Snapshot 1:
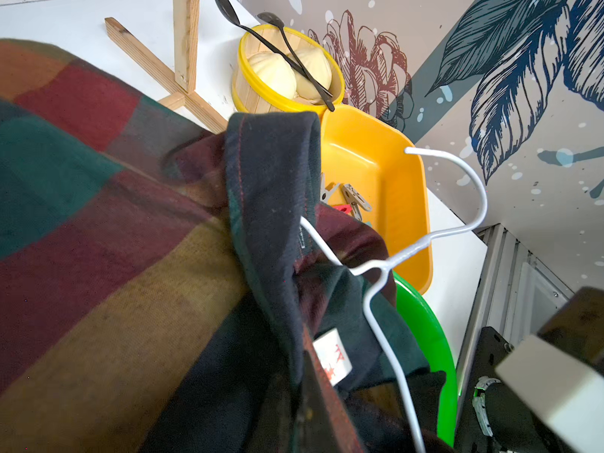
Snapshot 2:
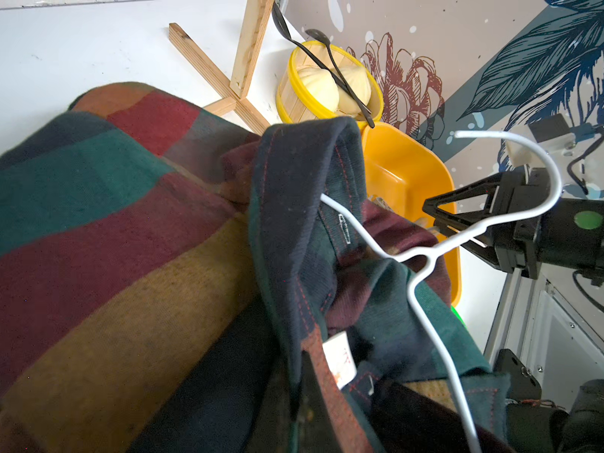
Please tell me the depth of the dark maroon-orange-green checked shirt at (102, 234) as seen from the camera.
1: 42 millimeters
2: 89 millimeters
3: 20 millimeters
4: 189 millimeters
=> 2
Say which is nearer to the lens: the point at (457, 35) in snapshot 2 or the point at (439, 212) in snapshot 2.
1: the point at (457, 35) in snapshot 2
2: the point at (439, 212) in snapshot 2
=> 2
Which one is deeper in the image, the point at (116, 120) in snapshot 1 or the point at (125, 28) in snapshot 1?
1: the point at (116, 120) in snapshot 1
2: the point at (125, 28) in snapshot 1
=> 2
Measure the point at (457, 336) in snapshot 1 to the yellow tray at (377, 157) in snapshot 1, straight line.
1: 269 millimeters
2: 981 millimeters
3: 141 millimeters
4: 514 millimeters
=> 1
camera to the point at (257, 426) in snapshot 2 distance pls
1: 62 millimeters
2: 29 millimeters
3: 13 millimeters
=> 1
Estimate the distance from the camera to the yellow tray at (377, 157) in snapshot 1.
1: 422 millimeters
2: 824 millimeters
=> 1
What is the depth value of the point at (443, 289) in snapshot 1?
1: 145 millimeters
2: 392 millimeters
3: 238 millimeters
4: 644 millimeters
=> 2
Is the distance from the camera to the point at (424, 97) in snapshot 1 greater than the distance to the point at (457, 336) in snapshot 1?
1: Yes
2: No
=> 1
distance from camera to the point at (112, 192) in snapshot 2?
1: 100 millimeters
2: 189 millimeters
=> 1
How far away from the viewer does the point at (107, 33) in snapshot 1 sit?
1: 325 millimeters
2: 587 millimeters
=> 1
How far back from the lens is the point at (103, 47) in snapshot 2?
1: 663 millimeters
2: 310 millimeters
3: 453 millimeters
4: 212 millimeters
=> 2
